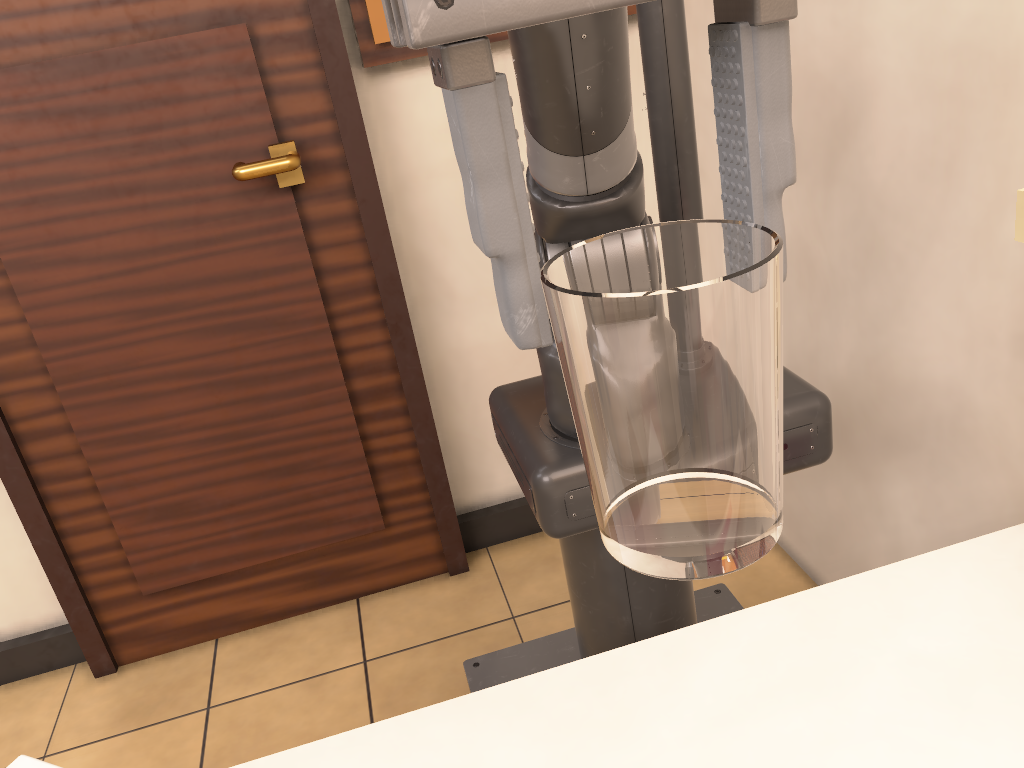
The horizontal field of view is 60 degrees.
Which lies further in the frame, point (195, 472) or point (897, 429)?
point (195, 472)

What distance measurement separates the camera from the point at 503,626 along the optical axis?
196.1 centimetres

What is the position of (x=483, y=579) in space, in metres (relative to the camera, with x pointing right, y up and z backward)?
(-0.069, -0.472, -2.133)

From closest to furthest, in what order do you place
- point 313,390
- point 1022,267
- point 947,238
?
point 1022,267 → point 947,238 → point 313,390

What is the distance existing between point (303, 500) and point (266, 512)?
0.282 feet

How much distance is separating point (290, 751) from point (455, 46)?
681 mm

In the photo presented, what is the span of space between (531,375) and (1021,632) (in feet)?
4.943

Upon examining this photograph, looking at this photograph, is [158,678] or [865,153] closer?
[865,153]

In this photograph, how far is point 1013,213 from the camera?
1.082 meters

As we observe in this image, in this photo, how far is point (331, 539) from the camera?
205.6 centimetres

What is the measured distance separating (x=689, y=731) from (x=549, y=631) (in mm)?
1259

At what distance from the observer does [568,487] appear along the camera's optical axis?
0.905 meters

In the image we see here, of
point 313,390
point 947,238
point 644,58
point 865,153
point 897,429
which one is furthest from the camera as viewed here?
point 313,390

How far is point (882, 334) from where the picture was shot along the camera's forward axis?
142.3 cm

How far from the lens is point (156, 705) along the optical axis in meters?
1.924

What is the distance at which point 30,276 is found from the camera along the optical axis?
1.704m

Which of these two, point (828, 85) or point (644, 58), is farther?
point (828, 85)

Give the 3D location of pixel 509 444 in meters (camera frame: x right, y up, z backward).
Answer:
(-0.003, -0.070, -1.018)

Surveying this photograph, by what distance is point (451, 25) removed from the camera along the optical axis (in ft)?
0.666

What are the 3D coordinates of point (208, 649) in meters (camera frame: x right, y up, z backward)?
(-0.712, -0.623, -2.072)

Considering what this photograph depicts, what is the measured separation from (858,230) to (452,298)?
0.941 metres

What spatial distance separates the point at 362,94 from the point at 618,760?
59.98 inches

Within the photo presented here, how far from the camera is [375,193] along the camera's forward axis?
1.796 metres
